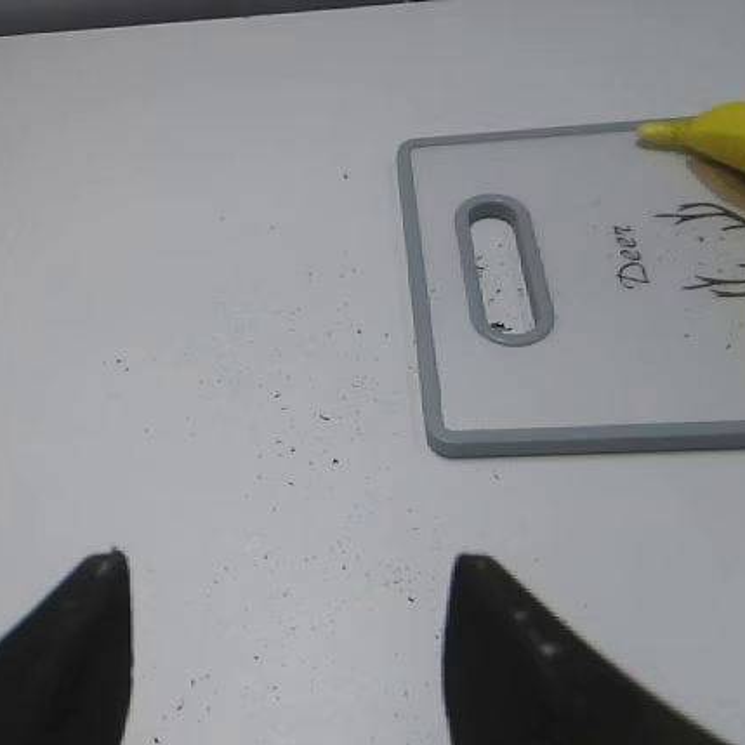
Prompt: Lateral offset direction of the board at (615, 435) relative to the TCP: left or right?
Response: right

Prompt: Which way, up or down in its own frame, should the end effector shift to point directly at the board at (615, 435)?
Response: down

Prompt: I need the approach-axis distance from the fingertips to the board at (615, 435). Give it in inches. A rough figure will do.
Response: 10

